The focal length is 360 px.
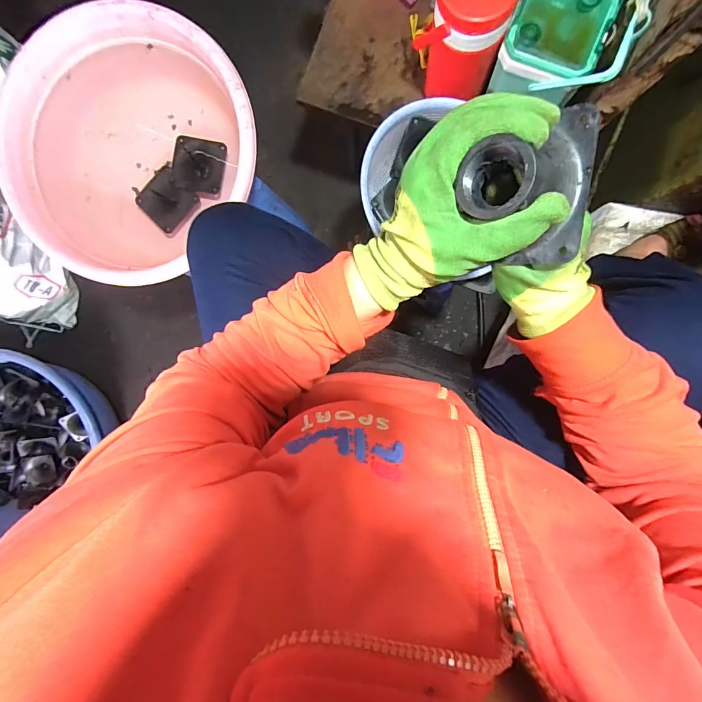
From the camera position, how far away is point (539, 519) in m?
0.214

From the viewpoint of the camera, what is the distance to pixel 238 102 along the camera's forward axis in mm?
564

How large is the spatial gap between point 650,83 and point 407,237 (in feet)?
1.586

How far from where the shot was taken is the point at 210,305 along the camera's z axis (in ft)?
1.565

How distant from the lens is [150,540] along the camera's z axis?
5.56 inches

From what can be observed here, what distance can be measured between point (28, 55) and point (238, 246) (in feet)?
1.744

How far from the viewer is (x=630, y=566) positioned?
181 millimetres

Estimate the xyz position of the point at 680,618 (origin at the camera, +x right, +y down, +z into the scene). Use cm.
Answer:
(16.7, 13.6, 17.9)

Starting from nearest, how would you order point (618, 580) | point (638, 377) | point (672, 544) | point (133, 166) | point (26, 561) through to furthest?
1. point (26, 561)
2. point (618, 580)
3. point (672, 544)
4. point (638, 377)
5. point (133, 166)

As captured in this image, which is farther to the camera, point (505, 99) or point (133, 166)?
point (133, 166)

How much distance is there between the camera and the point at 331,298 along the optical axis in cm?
26.7

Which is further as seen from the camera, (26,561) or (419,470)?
(419,470)

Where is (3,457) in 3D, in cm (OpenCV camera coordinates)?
(-107.7, 33.2, 113.7)

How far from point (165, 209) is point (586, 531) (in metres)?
0.757

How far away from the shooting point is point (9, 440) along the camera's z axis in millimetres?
1136

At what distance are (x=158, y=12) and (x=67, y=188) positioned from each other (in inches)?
13.03

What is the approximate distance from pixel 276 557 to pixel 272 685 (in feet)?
0.157

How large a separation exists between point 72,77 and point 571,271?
85.2 centimetres

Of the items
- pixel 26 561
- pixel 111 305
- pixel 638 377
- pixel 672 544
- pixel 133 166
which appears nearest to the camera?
pixel 26 561

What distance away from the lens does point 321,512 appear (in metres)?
0.172

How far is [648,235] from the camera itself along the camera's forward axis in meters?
0.666

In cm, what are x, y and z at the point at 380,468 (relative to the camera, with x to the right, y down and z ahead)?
(1.7, 6.6, 20.4)

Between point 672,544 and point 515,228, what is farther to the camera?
point 672,544
